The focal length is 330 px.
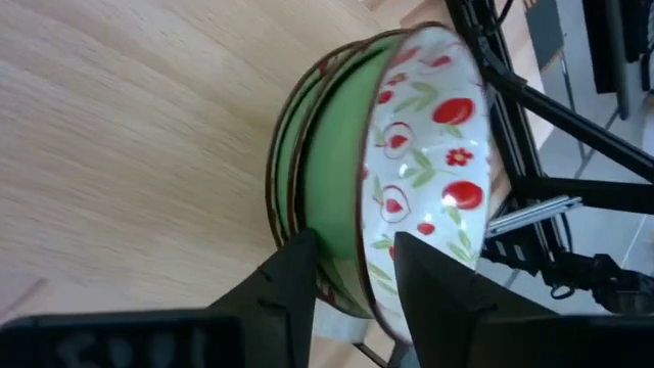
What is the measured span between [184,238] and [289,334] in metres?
0.12

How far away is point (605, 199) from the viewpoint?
1.636 feet

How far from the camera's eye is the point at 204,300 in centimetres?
17.9

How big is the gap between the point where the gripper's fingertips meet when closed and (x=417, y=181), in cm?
6.5

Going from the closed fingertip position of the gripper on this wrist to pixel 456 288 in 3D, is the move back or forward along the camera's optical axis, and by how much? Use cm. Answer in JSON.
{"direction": "back", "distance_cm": 4.2}

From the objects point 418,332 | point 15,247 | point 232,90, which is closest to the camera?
point 418,332

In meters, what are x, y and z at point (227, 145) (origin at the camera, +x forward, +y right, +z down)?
(0.175, -0.054, -0.022)

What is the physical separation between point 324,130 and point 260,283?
0.06m

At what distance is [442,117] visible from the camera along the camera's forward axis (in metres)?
0.16

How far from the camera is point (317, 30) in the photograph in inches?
7.69

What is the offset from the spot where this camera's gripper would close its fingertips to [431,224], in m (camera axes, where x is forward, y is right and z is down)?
(0.054, 0.040, -0.001)

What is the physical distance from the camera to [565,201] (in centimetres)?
55.0

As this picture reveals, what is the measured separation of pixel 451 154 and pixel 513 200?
561 millimetres

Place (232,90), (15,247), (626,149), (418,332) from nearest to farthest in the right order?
(418,332) < (15,247) < (232,90) < (626,149)

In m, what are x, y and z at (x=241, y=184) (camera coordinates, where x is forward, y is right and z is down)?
(0.182, -0.048, -0.002)

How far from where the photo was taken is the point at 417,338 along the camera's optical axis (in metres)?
0.09

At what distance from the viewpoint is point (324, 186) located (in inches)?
4.08

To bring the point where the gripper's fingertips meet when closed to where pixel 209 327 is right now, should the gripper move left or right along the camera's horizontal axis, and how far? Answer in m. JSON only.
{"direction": "left", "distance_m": 0.023}

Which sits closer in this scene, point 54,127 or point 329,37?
point 54,127

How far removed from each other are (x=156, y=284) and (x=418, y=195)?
0.14m

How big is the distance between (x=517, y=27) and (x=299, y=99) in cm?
57.8

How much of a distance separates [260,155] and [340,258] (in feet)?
0.34

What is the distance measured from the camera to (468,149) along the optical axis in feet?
0.54

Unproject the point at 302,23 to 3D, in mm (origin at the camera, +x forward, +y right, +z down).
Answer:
(190, -15, -95)

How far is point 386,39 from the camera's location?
0.385 feet

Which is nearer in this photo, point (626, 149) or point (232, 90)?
point (232, 90)

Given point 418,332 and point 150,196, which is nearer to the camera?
point 418,332
